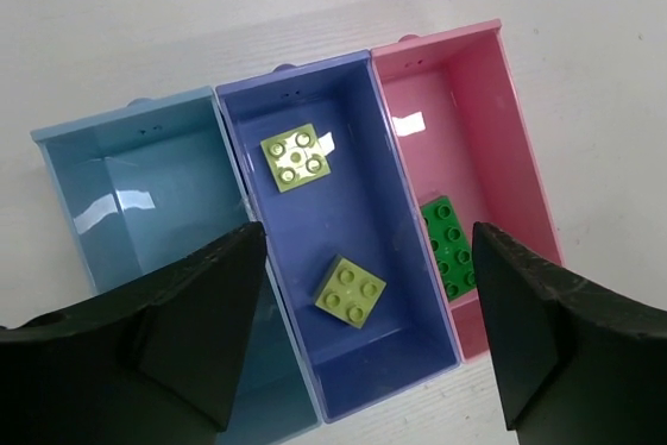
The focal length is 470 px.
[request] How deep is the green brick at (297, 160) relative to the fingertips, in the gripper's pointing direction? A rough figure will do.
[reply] 10 cm.
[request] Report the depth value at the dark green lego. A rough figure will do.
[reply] 30 cm.
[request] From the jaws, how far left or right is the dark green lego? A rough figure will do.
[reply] Right by 5 cm.
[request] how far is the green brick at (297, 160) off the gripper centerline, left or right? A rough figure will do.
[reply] Left by 4 cm.
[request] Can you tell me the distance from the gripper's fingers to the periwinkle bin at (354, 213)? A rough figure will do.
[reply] 15 cm.
